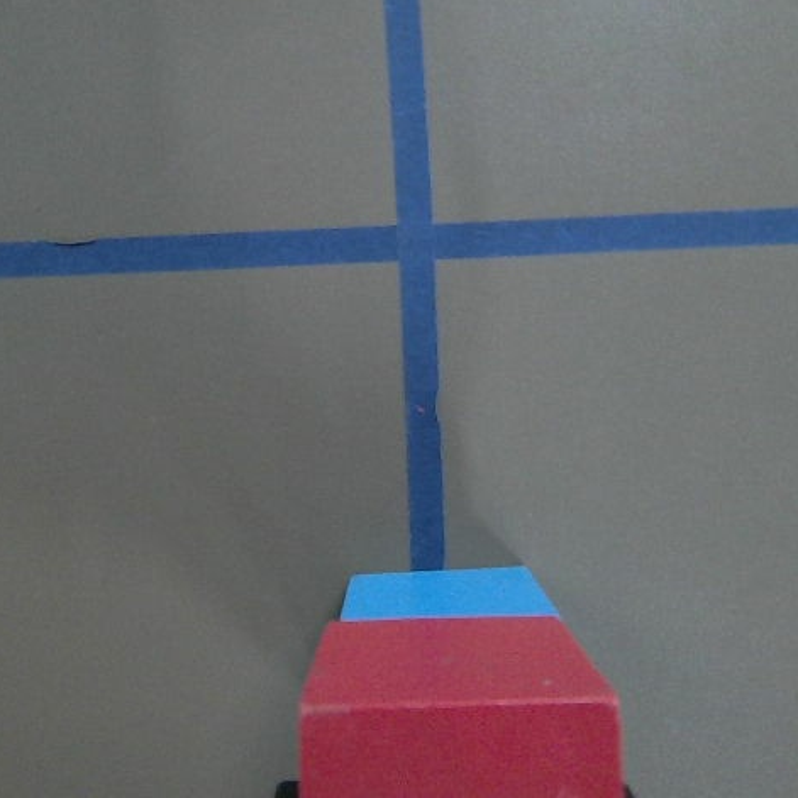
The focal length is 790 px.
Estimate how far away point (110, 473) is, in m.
0.224
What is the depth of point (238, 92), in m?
0.221
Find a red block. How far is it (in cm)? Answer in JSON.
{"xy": [473, 705], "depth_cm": 12.8}
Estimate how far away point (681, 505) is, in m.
0.224
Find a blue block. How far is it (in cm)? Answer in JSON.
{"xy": [507, 590], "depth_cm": 20.0}
